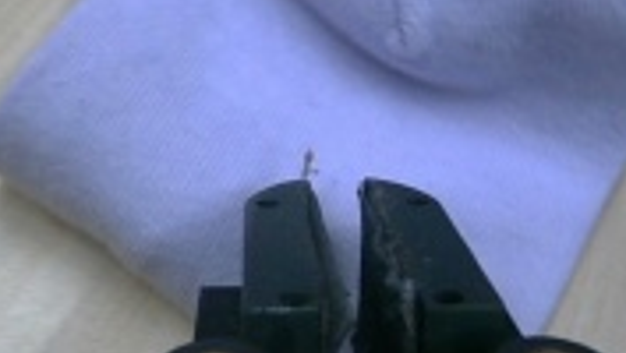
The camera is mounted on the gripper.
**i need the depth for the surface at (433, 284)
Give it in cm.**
7.7 cm or so.

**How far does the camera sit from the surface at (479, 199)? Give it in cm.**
Estimated at 11.5 cm.

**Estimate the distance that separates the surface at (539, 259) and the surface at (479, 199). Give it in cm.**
~1.3 cm

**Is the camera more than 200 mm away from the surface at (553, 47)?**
no

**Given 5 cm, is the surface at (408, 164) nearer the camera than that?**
no

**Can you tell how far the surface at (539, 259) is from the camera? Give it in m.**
Roughly 0.115 m from the viewpoint.

